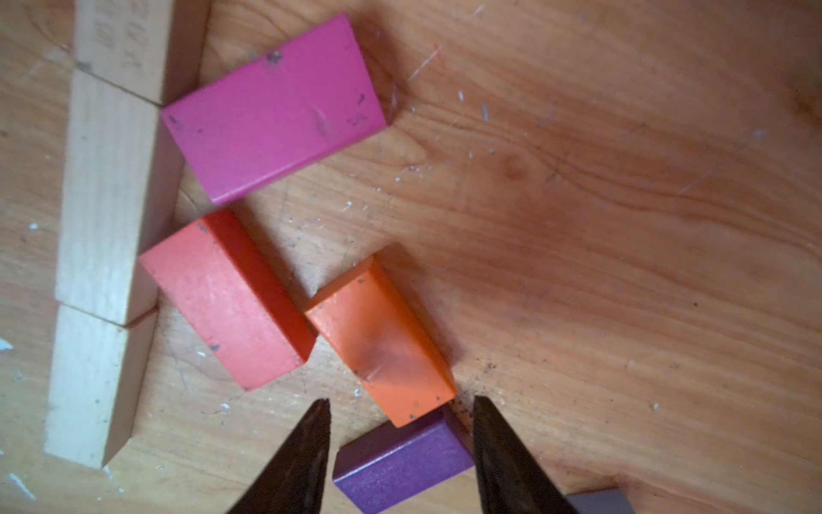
1. Which is nearer to the fingers' tips: the purple block at x=401, y=462 or the orange block at x=378, y=339?
the orange block
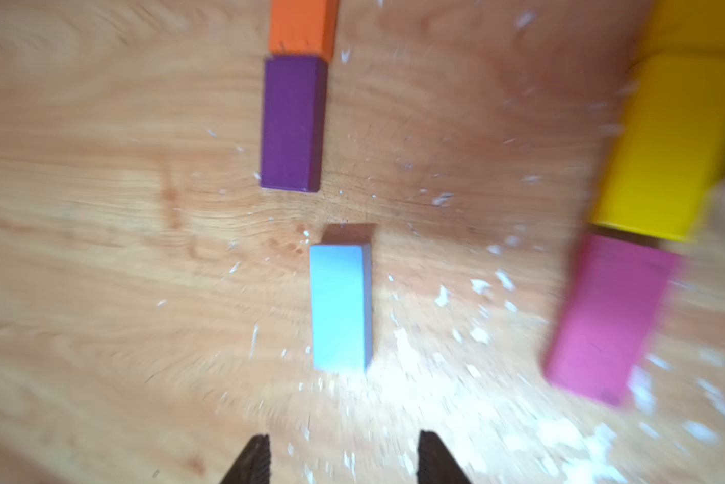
2. Which is nearer to the fingers' tips: the light blue block at x=340, y=310 or the magenta block at x=607, y=315?
the light blue block
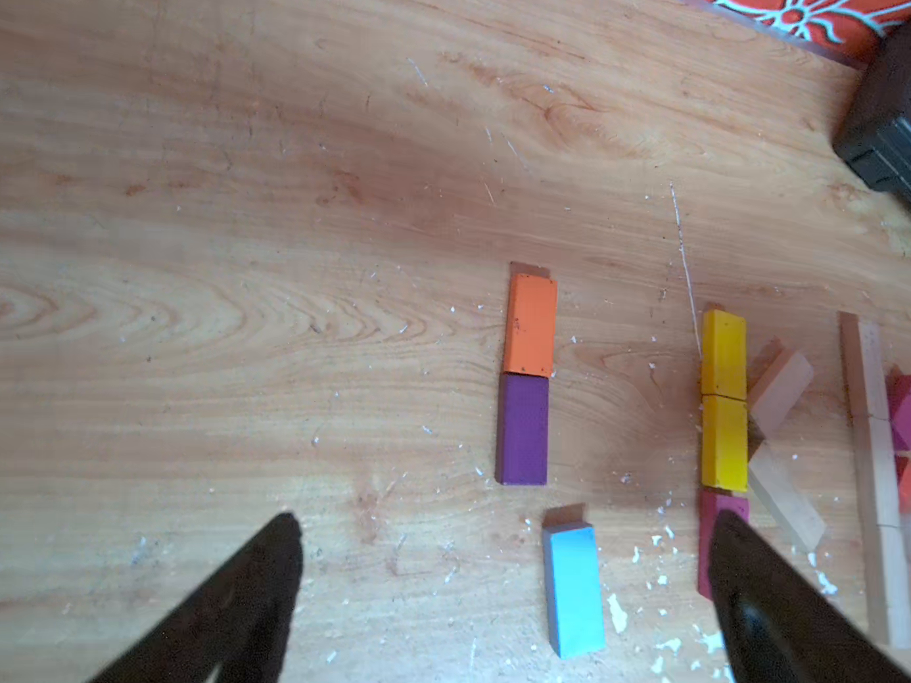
3. Which is nearer to the fingers' tips: the magenta block at x=908, y=407 or the light blue block at x=573, y=587?
the light blue block
